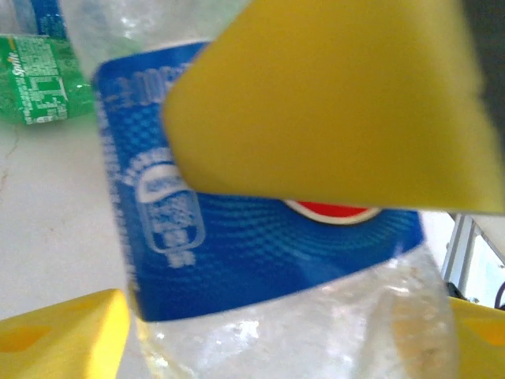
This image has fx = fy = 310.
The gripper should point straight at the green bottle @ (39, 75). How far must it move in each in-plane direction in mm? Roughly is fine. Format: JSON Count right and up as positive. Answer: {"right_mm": -148, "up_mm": 51}
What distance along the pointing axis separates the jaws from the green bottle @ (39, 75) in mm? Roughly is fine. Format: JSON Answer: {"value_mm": 152}
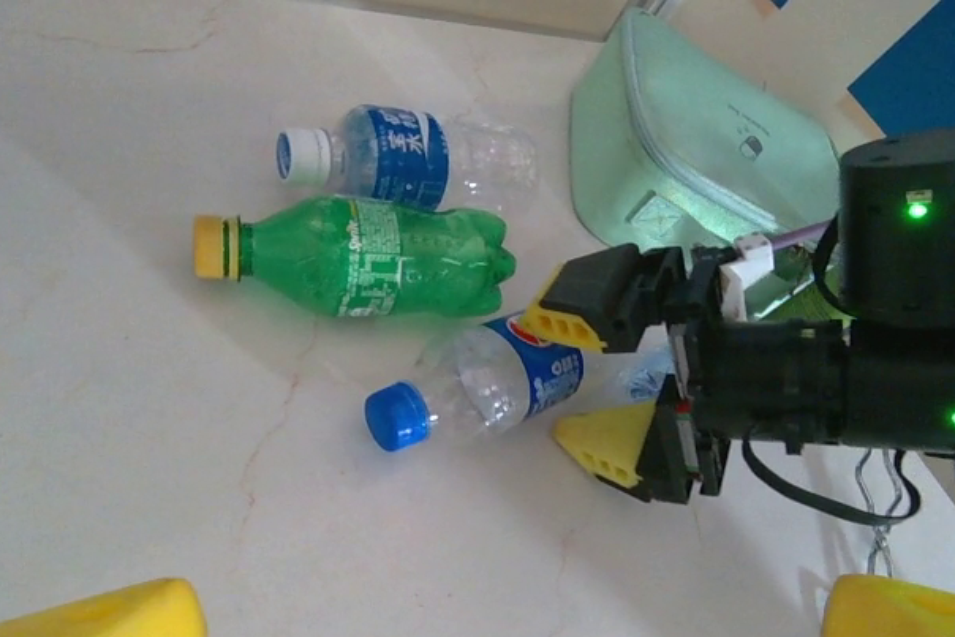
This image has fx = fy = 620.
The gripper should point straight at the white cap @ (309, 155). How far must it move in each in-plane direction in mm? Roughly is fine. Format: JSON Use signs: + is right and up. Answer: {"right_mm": -107, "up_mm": 36}
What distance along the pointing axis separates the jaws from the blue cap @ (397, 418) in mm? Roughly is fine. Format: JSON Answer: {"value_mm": 179}
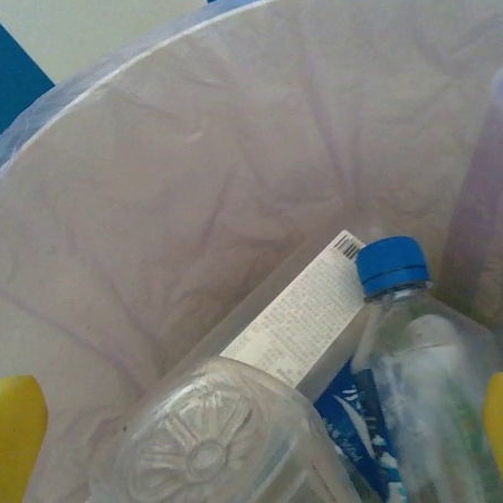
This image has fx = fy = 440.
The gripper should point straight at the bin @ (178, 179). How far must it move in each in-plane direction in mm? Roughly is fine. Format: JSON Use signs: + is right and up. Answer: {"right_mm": -40, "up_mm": 3}
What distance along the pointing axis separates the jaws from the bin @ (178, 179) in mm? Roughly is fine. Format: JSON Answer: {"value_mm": 136}
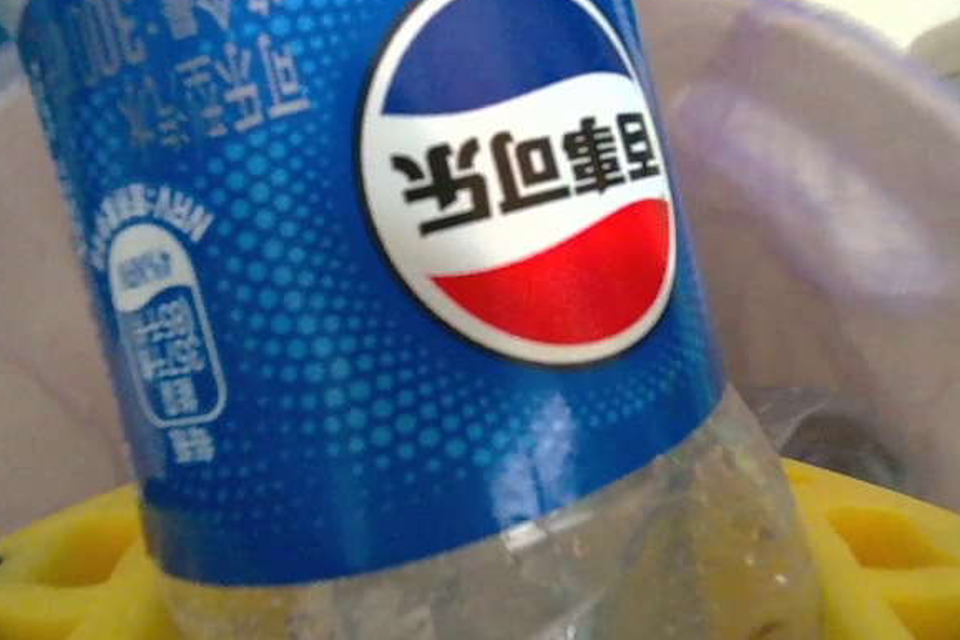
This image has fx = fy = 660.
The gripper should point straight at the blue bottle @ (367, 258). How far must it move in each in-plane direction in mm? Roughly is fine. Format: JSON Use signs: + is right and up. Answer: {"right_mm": -11, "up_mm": 48}
